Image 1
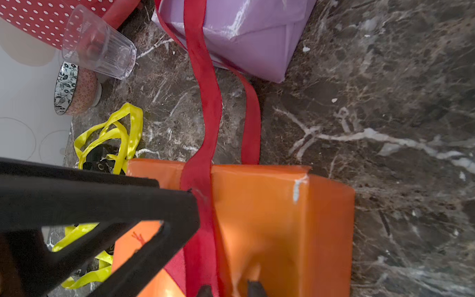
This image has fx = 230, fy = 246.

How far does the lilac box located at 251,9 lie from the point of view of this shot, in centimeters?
17
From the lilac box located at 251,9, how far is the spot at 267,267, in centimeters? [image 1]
16
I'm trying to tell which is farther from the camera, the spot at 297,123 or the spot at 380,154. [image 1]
spot at 297,123
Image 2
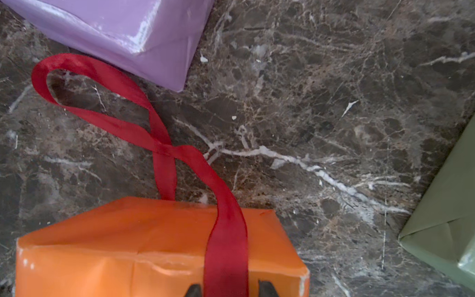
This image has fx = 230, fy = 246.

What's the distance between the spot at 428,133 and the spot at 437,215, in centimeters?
7
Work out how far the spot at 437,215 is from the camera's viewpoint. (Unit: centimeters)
18
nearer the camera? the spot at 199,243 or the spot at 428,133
spot at 199,243
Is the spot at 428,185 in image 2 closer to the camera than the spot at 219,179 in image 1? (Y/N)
N
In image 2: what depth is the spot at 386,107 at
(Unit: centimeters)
21
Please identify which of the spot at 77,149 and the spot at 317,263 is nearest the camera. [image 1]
spot at 317,263
